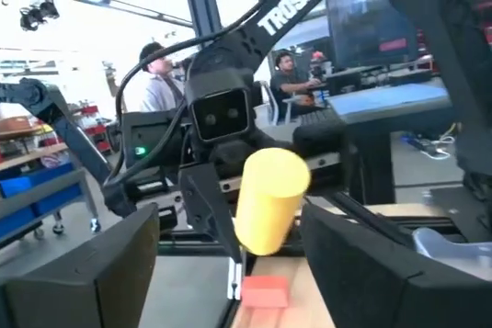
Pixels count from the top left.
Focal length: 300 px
**Suppose a depth sensor read the yellow cylinder at (276, 173) as exactly as far away as the red bar block at (266, 288), and the reading for the red bar block at (266, 288) was accurate. Was the reading for the yellow cylinder at (276, 173) too high or too low?**
Too high

**If a radar at the camera scanned the scene, which of the red bar block at (266, 288) or the yellow cylinder at (276, 173) would give the shorter echo delay?**
The yellow cylinder

